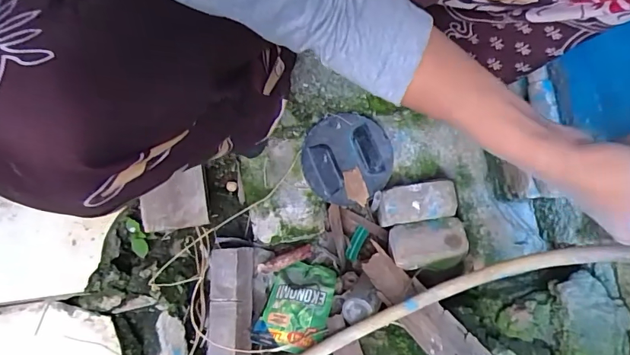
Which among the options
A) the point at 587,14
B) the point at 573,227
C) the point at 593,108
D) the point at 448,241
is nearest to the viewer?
the point at 587,14

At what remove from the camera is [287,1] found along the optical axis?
336 mm

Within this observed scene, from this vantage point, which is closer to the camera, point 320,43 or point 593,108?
point 320,43

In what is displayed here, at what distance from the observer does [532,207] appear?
66.7 cm

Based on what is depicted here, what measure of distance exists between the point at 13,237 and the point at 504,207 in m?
0.80

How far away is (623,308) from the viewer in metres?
0.53

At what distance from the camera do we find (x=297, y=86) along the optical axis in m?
0.67

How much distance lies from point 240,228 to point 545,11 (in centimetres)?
50.6

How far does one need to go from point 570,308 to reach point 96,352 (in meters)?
0.62

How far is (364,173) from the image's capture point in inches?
26.77

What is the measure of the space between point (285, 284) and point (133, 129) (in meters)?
0.46

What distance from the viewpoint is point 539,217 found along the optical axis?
2.128 feet

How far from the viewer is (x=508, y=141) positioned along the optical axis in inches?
13.91

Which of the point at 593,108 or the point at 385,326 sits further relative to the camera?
the point at 385,326

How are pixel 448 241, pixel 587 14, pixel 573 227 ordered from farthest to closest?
pixel 448 241
pixel 573 227
pixel 587 14

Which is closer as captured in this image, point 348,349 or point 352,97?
point 348,349

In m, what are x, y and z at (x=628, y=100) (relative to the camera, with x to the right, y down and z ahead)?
(0.317, -0.077, 0.449)

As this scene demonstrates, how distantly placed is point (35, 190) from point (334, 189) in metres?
0.46

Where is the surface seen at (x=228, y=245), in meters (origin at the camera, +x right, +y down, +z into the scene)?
(-0.130, 0.102, 0.668)

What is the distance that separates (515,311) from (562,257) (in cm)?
10.7

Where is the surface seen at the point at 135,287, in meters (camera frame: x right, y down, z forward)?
(-0.256, 0.156, 0.632)

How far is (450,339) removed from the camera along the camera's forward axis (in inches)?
24.10

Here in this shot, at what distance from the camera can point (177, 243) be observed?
2.211 ft
